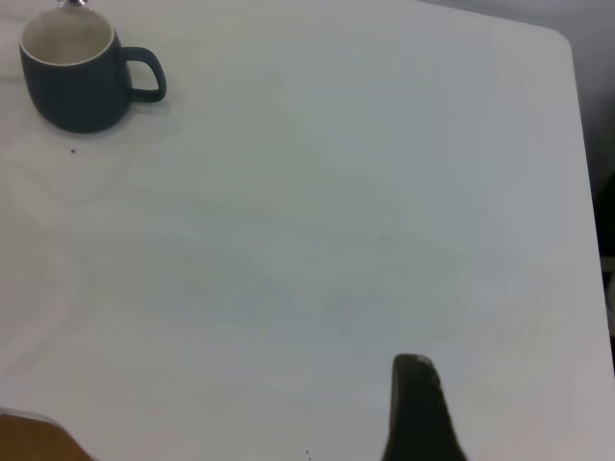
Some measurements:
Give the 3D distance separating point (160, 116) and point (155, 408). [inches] 11.6 in.
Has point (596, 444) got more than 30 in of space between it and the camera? Nope.
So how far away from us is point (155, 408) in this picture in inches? 17.9 in.
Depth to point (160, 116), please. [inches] 23.6 in.
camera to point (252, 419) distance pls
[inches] 18.0 in.
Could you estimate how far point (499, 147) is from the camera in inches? 24.7 in.
